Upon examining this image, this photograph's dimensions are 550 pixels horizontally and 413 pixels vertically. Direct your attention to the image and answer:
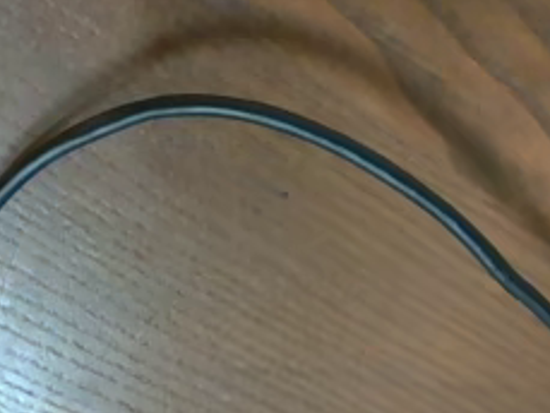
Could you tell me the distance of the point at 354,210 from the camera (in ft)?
0.657

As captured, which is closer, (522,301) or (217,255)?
(217,255)

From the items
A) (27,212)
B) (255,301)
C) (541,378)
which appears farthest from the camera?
(541,378)

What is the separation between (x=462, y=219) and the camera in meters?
0.206

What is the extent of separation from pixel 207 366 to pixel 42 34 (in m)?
0.093

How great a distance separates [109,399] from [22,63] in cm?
8.8

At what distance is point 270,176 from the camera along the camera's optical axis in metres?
0.192

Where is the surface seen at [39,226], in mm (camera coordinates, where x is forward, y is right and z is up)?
(182, -56, -5)

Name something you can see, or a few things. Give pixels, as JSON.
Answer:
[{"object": "black cable", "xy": [236, 116]}]

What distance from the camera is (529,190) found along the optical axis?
210mm

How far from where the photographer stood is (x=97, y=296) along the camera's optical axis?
0.626 feet

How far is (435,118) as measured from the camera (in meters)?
0.198

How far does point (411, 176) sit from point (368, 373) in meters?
0.056

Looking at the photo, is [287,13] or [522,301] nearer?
[287,13]

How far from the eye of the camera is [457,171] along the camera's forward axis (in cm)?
20.4

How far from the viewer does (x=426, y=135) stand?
0.199 meters

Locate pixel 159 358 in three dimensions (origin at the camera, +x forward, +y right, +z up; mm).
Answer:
(200, -30, -40)

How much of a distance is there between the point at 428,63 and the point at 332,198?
4.0cm
